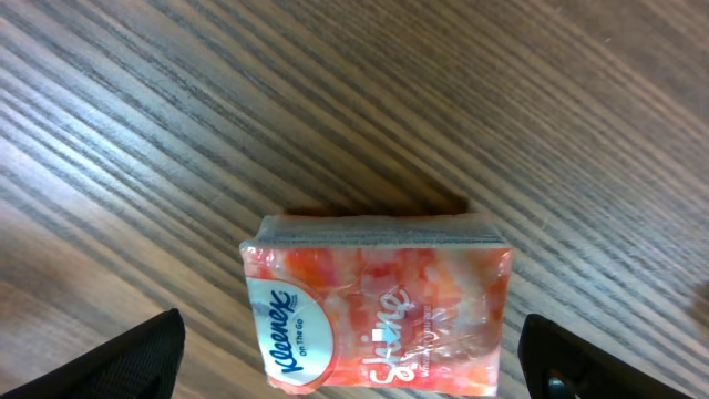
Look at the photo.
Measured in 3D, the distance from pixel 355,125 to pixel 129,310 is 11.8 centimeters.
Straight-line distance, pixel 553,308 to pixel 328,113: 10.5 centimeters.
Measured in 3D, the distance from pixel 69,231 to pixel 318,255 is 10.7 centimeters.
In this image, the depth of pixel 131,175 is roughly 12.9 centimeters.
